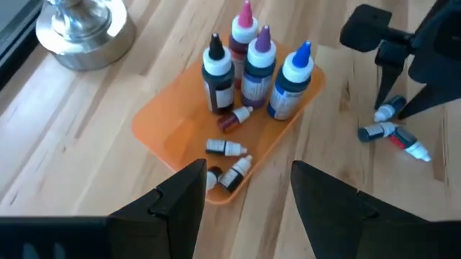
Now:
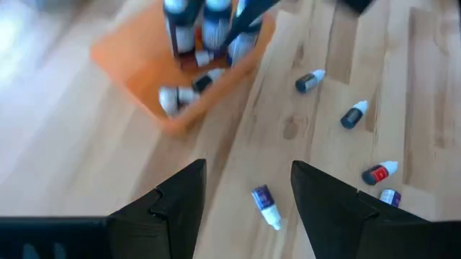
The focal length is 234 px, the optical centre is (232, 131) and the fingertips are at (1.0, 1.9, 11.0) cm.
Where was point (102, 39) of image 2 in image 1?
[143, 111]
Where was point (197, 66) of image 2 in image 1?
[238, 120]
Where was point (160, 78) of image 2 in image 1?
[199, 133]
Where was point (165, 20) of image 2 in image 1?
[203, 80]
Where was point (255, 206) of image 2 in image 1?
out of view
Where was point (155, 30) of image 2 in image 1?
[192, 86]
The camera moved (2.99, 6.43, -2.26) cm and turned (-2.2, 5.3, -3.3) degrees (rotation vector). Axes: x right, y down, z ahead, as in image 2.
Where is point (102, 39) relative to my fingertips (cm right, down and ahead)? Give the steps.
In image 1: (143, 111)
Lens distortion: small
With the camera's turn undone = (143, 111) rotated by (2.2, -5.3, 3.3) degrees = (118, 95)
Parallax in y = 95 - 39 = 56 px
Pixels from centre = 95 - 131 = -36 px
Depth = (focal length × move down - pixels from centre × move ahead) / parallax = (234 × 6.43 - (-36) × (-2.26)) / 56 = (1504.62 - 81.36) / 56 = 1423.26 / 56 = 25.4 cm
Right of the camera = (x - centre x) × depth / focal length = (102 - 232) × 25.4 / 234 = -14.1 cm
Down from the camera = (y - centre y) × depth / focal length = (39 - 131) × 25.4 / 234 = -10.0 cm
Offset = (right, down, depth) - fingertips = (-14.1, -10.0, 25.4) - (1.0, 1.9, 11.0) = (-15.1, -11.9, 14.4) cm
Between the fingers? no
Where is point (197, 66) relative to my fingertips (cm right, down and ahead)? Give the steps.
In image 1: (238, 120)
Lens distortion: small
With the camera's turn undone = (238, 120) rotated by (2.2, -5.3, 3.3) degrees = (217, 111)
Parallax in y = 111 - 66 = 45 px
Pixels from centre = 111 - 131 = -20 px
Depth = (focal length × move down - pixels from centre × move ahead) / parallax = (234 × 6.43 - (-20) × (-2.26)) / 45 = (1504.62 - 45.2) / 45 = 1459.42 / 45 = 32.4 cm
Right of the camera = (x - centre x) × depth / focal length = (197 - 232) × 32.4 / 234 = -4.8 cm
Down from the camera = (y - centre y) × depth / focal length = (66 - 131) × 32.4 / 234 = -9.0 cm
Offset = (right, down, depth) - fingertips = (-4.8, -9.0, 32.4) - (1.0, 1.9, 11.0) = (-5.8, -10.9, 21.4) cm
Between the fingers? no
